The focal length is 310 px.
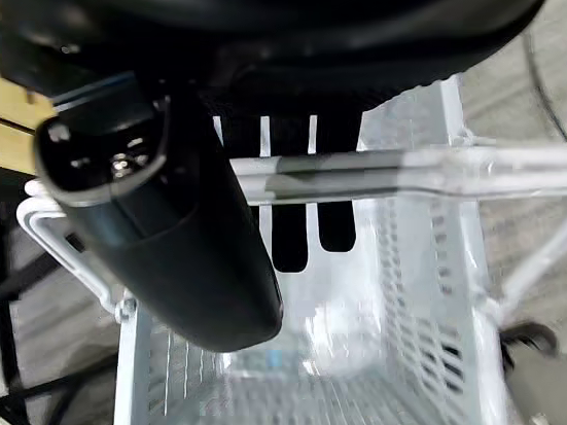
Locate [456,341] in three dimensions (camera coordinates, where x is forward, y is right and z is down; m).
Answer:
(0.247, 0.131, 0.098)

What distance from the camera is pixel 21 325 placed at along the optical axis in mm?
974

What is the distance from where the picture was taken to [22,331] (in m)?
0.966

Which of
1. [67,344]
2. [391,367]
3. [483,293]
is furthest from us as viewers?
[67,344]

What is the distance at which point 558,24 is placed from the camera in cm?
56.5

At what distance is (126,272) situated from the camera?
58mm

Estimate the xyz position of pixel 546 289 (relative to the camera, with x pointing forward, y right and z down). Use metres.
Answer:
(0.536, 0.429, 0.126)

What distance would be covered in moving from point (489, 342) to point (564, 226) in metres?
0.092

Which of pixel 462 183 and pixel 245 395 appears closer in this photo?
pixel 462 183

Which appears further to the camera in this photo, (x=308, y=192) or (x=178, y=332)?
(x=308, y=192)

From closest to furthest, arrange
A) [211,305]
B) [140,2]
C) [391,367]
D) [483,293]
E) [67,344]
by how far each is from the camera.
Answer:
1. [140,2]
2. [211,305]
3. [483,293]
4. [391,367]
5. [67,344]

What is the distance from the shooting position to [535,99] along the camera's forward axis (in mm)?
568

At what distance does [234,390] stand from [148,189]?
375 millimetres

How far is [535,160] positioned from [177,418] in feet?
1.065

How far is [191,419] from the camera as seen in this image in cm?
29.1

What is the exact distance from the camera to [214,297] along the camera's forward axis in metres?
0.071

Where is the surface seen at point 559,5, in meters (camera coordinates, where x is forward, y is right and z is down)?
(0.569, 0.486, -0.365)

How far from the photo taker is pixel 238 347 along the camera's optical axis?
8.7 cm

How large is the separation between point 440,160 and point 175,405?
302 millimetres

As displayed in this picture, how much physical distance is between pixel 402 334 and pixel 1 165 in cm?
71.8

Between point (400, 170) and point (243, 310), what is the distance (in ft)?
0.259

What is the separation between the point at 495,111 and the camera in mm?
587

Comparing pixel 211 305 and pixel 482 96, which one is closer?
pixel 211 305
